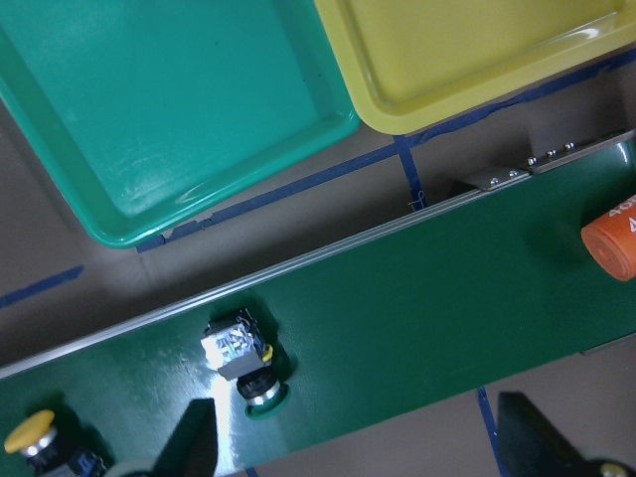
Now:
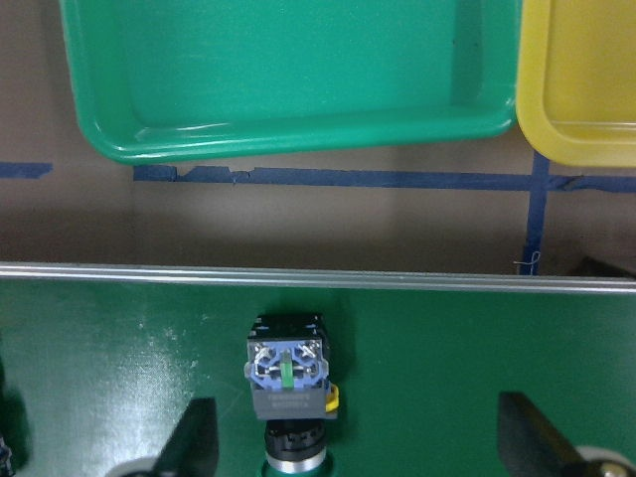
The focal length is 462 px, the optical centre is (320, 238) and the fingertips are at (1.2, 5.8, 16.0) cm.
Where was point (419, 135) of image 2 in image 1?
[304, 154]
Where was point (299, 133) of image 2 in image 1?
[226, 185]
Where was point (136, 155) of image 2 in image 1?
[133, 239]
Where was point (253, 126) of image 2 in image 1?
[199, 190]
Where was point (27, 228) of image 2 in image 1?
[82, 312]
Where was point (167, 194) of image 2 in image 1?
[164, 253]
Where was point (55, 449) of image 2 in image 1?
[126, 448]
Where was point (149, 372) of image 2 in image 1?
[161, 380]
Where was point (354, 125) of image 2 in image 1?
[261, 164]
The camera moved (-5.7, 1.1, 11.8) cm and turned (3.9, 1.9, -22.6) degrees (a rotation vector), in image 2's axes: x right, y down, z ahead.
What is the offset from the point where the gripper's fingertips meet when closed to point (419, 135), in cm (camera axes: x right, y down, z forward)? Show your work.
Same point in image 1: (304, 154)
Lens distortion: small
Corrected for the turn = (304, 154) rotated by (-3.9, -1.9, 22.6) degrees = (316, 183)
Parallax in x = 316 - 419 = -103 px
Pixels from centre = 316 - 320 = -4 px
Depth = (focal length × move right - pixels from centre × move ahead) / parallax = (462 × (-5.7) - (-4) × 11.8) / (-103) = (-2633.4 - (-47.2)) / (-103) = -2586.2 / (-103) = 25.1 cm
Right of the camera = (x - centre x) × depth / focal length = (419 - 320) × 25.1 / 462 = 5.4 cm
Down from the camera = (y - centre y) × depth / focal length = (135 - 238) × 25.1 / 462 = -5.6 cm
From the fingertips = (right, down, depth) - fingertips = (5.4, -5.6, 25.1) - (1.2, 5.8, 16.0) = (4.2, -11.4, 9.1) cm
Between the fingers? no
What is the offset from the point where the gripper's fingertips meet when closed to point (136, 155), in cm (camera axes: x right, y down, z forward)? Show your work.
Same point in image 1: (133, 239)
Lens distortion: small
Corrected for the turn = (133, 239) rotated by (-3.9, -1.9, 22.6) degrees = (124, 194)
Parallax in y = 194 - 155 = 39 px
Pixels from centre = 194 - 238 = -44 px
Depth = (focal length × move down - pixels from centre × move ahead) / parallax = (462 × 1.1 - (-44) × 11.8) / 39 = (508.2 - (-519.2)) / 39 = 1027.4 / 39 = 26.3 cm
Right of the camera = (x - centre x) × depth / focal length = (136 - 320) × 26.3 / 462 = -10.5 cm
Down from the camera = (y - centre y) × depth / focal length = (155 - 238) × 26.3 / 462 = -4.7 cm
From the fingertips = (right, down, depth) - fingertips = (-10.5, -4.7, 26.3) - (1.2, 5.8, 16.0) = (-11.7, -10.5, 10.3) cm
Between the fingers? no
